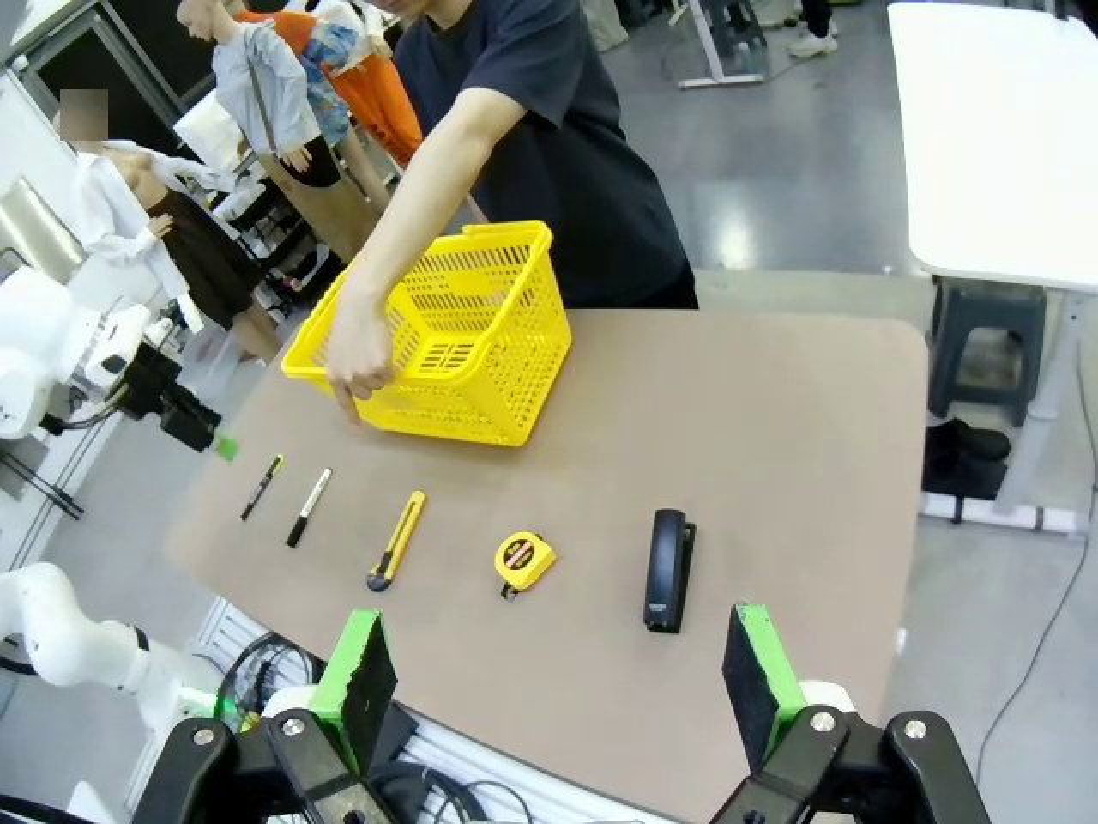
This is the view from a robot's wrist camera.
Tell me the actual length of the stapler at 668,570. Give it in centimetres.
Around 12.0 cm, longest side.
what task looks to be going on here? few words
person handling a basket at a table, likely setting up a robot pick-and-place
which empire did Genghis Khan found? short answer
the Mongol Empire
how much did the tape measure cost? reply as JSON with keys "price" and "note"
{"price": null, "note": "can't tell the price from the photo"}
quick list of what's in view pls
table, basket, two pens/markers, box cutter, tape measure, stapler, person, robot arms, mannequins, stool
